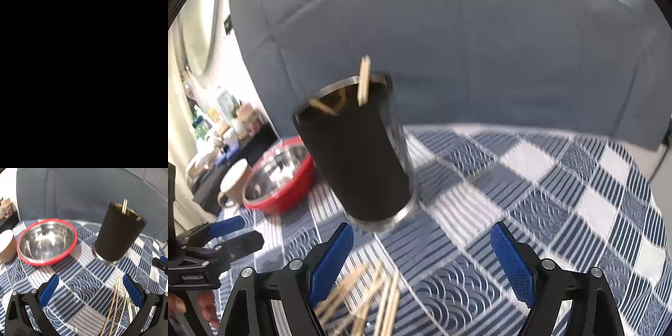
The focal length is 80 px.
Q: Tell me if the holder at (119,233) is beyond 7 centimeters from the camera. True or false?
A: True.
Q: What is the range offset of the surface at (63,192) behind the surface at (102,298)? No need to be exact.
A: About 8 centimeters.
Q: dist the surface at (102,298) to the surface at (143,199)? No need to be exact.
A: About 46 centimeters.
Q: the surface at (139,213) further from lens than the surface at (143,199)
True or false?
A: True.
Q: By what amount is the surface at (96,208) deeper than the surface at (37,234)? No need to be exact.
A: About 9 centimeters.
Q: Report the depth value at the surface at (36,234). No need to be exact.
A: About 23 centimeters.
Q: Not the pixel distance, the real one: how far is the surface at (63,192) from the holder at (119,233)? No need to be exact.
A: About 28 centimeters.
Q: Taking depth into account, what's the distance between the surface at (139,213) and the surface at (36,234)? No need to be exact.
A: About 48 centimeters.
